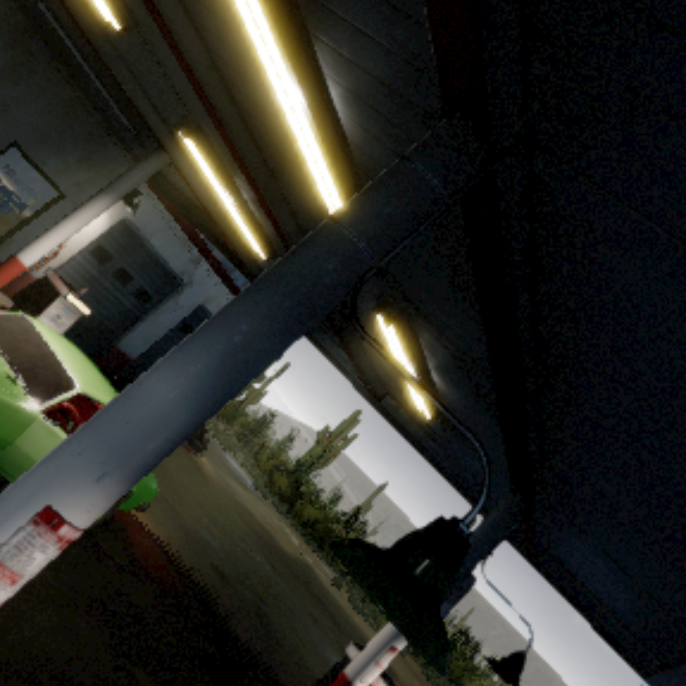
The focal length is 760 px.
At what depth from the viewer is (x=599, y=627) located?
36.6 feet

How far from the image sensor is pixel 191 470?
23543mm

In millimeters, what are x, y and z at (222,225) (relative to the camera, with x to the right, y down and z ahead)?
(-2024, -2119, 13488)

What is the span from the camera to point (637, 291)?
329 centimetres

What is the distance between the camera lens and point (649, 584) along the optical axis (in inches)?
301

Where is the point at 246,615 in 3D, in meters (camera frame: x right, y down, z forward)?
(-1.61, 4.81, 14.99)

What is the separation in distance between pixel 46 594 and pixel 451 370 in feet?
15.1

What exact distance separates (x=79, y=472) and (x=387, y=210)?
1372 millimetres

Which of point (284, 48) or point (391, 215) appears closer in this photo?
point (391, 215)

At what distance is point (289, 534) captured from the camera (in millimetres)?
38218

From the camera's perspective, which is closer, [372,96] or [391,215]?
[391,215]

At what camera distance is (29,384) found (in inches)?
353

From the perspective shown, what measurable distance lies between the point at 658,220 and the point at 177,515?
15.1 metres

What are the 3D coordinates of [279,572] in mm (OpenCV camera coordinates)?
(-1633, 6456, 23634)

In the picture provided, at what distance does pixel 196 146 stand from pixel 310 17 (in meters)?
5.84

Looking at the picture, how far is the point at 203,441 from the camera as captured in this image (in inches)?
1071

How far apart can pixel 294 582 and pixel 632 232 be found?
2315 cm

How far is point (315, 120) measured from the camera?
15.9 ft

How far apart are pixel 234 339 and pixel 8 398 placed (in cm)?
624

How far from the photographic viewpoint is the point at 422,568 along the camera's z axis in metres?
2.34
